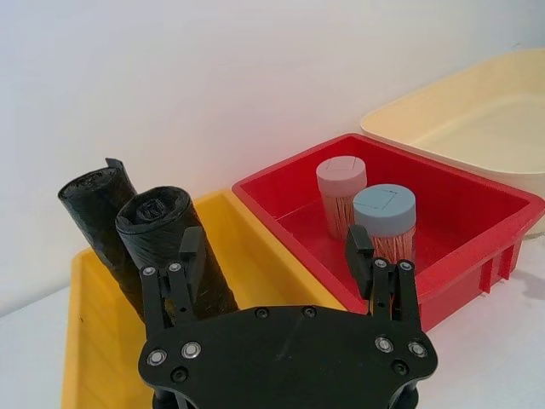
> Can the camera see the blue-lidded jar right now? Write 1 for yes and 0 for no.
1
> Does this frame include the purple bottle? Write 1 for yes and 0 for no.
0
